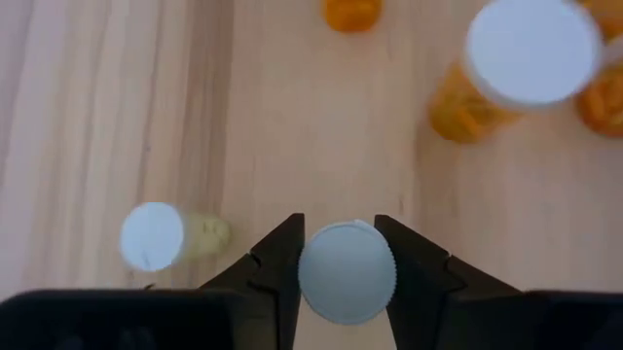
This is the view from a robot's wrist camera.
the white cap at column 347, row 265 range from camera - 8 cm
grip width for the small bottle at column 169, row 236 - 2 cm
